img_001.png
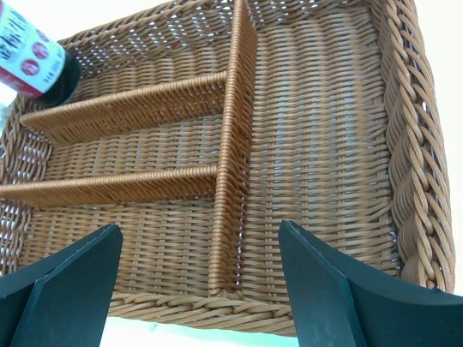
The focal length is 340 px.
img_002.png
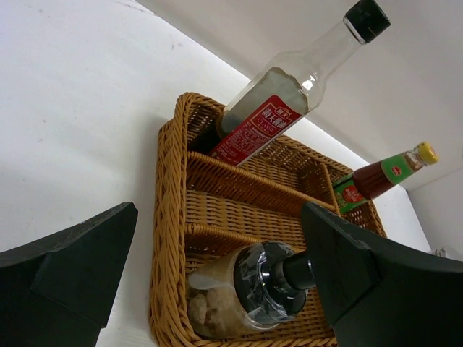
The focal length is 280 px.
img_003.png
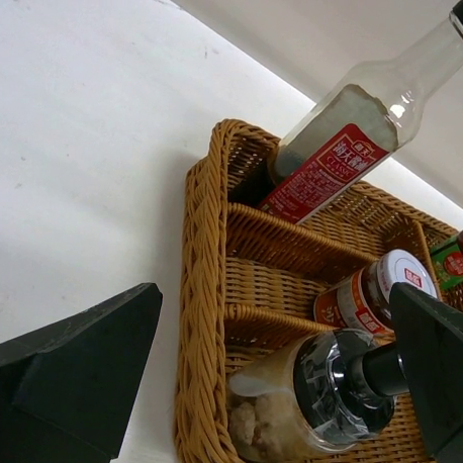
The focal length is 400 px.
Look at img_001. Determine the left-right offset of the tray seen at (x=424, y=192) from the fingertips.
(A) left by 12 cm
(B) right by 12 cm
B
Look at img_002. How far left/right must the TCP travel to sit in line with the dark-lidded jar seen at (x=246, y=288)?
Right by 2 cm
